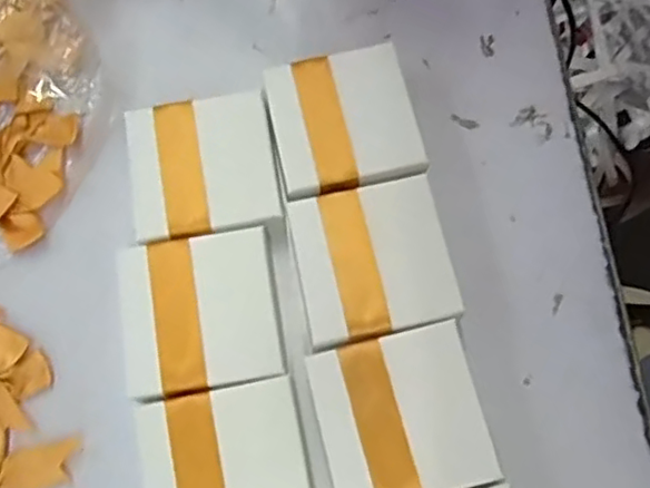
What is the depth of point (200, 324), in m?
0.31
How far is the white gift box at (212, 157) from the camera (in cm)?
34.1
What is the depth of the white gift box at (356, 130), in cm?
34.7
